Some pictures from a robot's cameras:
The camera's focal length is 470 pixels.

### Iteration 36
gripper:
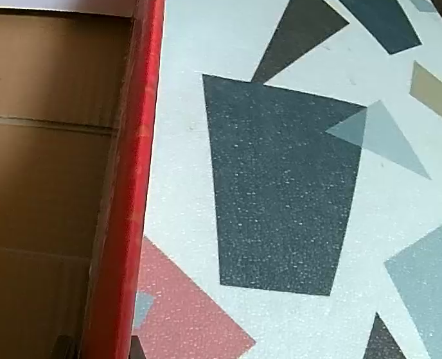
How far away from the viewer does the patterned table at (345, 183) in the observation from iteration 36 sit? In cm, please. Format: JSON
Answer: {"result_cm": 27.5}

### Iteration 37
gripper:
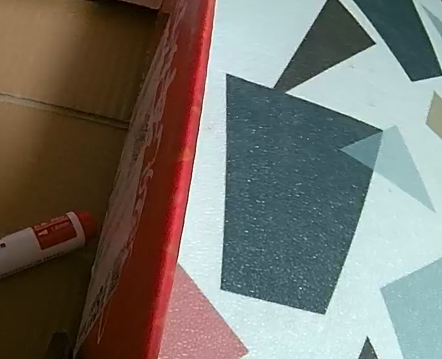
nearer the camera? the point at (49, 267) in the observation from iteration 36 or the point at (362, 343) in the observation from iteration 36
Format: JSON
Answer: {"result": "point at (49, 267) in the observation from iteration 36"}
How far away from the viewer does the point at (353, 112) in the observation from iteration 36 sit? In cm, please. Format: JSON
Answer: {"result_cm": 31.3}
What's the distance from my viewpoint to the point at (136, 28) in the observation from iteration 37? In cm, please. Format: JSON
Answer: {"result_cm": 27.3}
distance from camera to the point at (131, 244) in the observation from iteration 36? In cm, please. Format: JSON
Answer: {"result_cm": 8.8}
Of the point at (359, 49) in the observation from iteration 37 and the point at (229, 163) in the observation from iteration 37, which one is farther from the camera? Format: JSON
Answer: {"result": "point at (359, 49) in the observation from iteration 37"}
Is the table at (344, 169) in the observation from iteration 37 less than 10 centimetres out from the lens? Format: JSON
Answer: {"result": false}
